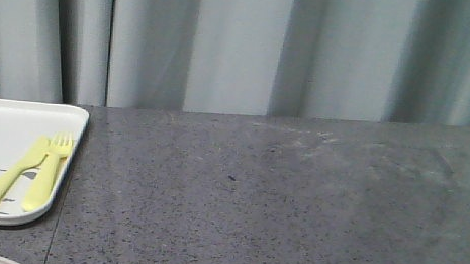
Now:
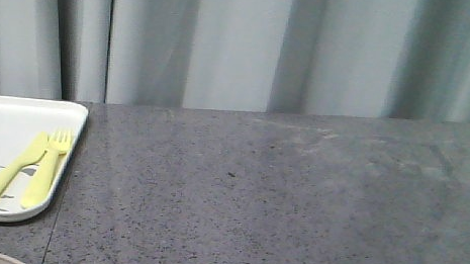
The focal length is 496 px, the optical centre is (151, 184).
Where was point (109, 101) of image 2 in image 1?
[110, 105]
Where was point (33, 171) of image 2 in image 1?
[35, 174]
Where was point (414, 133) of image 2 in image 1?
[415, 136]
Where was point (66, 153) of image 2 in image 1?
[67, 156]
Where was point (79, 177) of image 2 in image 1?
[80, 180]
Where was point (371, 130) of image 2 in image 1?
[371, 134]
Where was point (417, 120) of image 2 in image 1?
[418, 124]
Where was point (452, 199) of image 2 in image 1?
[452, 203]
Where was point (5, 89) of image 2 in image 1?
[6, 92]
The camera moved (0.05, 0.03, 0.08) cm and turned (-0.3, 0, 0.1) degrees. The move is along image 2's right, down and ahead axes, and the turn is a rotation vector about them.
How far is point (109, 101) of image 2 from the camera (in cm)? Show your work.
In image 1: (110, 105)
Lens distortion: small
Without the rotation = (110, 105) rotated by (0.3, 0, -0.1) degrees = (110, 102)
Disparity in x = 110 − 109 = 1 px, too small to triangulate
Depth by eye ≈ 69.6 cm
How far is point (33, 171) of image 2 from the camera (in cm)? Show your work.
In image 1: (35, 174)
Lens distortion: small
Without the rotation = (35, 174) rotated by (0.3, 0, -0.1) degrees = (35, 172)
Disparity in x = 35 − 33 = 2 px, too small to triangulate
Depth by eye ≈ 49.4 cm
